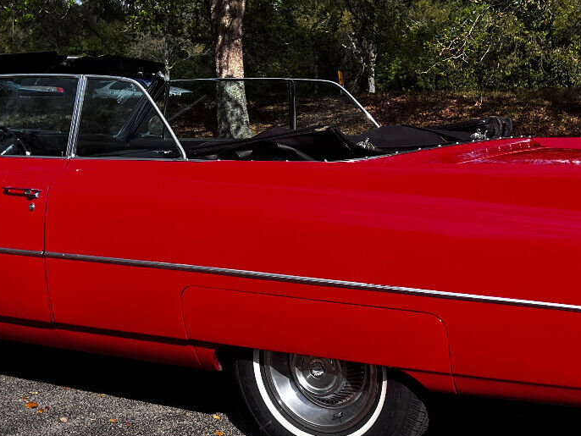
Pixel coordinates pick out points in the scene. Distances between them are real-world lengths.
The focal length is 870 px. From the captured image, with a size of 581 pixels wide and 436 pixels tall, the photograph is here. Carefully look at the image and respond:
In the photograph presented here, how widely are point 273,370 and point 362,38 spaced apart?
679 inches

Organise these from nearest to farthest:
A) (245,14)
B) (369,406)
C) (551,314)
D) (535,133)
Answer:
(551,314), (369,406), (535,133), (245,14)

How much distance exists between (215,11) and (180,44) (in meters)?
7.43

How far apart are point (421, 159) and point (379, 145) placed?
0.64 meters

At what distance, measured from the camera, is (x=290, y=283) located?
315 centimetres

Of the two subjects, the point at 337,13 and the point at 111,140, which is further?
the point at 337,13

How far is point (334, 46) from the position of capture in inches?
966

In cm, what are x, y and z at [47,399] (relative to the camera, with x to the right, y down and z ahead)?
(-118, 88, 420)

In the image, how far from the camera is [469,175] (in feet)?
9.89

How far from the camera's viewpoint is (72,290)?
368 centimetres

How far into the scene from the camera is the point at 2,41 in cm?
3189

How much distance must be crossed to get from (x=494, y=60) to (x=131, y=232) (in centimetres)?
1067

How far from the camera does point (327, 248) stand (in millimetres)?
3094

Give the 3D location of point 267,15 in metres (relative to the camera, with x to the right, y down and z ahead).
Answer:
(-0.57, -4.84, 20.99)

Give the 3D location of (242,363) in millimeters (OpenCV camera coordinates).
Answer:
(-192, 583, 3477)

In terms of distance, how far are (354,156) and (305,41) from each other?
21097mm

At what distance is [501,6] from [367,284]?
928 cm

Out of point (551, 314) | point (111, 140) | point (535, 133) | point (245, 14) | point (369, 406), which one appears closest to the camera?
point (551, 314)

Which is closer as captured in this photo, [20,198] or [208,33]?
[20,198]

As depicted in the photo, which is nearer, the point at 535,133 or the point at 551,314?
the point at 551,314

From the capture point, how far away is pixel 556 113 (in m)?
17.2

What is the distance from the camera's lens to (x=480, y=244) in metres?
2.85

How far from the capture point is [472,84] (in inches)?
1001
